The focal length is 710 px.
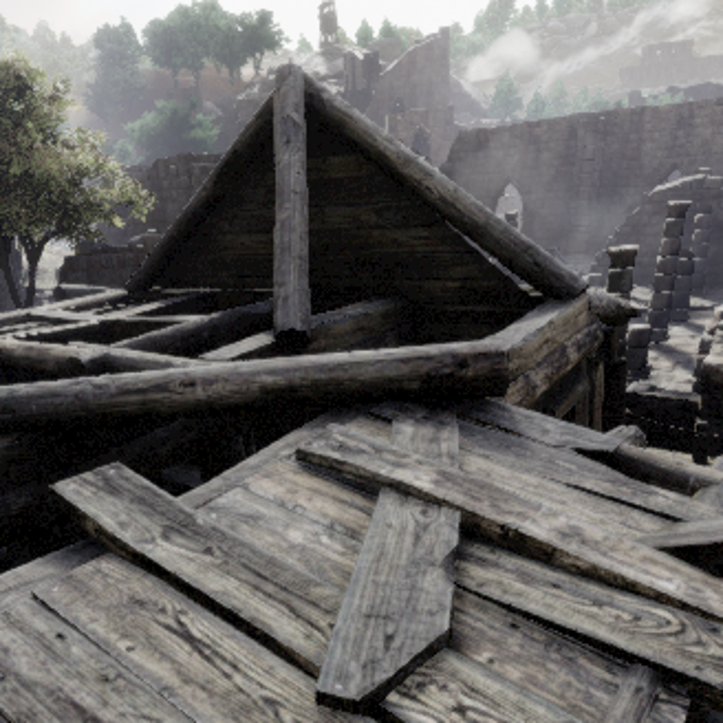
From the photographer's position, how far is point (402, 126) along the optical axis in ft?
234

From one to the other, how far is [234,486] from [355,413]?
156cm

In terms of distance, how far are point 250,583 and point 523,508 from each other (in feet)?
5.83

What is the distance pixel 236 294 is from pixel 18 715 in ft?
35.0

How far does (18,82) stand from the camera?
1889 centimetres

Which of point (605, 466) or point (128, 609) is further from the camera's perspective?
point (605, 466)

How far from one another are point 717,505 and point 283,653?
3232mm

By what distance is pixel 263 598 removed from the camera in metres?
3.13

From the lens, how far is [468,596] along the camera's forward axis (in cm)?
349

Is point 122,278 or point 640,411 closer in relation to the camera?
point 640,411

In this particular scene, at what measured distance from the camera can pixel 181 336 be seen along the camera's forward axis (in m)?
9.38

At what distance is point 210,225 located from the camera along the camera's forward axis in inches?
510

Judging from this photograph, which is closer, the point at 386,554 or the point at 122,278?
the point at 386,554

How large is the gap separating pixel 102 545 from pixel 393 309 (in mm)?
7598

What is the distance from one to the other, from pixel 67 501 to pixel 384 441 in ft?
7.00

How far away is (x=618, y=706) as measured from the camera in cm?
291

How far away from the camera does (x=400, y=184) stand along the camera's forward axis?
35.5 ft

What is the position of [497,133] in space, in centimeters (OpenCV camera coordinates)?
(712, -1217, 4393)

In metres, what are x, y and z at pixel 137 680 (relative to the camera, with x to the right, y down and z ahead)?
(-0.92, 1.31, 2.63)

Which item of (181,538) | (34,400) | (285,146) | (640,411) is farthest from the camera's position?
(640,411)

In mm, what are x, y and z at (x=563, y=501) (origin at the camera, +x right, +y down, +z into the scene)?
(1240, 907, 4561)

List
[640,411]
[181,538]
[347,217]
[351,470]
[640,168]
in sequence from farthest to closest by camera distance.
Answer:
[640,168]
[640,411]
[347,217]
[351,470]
[181,538]

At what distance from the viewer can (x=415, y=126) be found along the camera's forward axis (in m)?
71.4
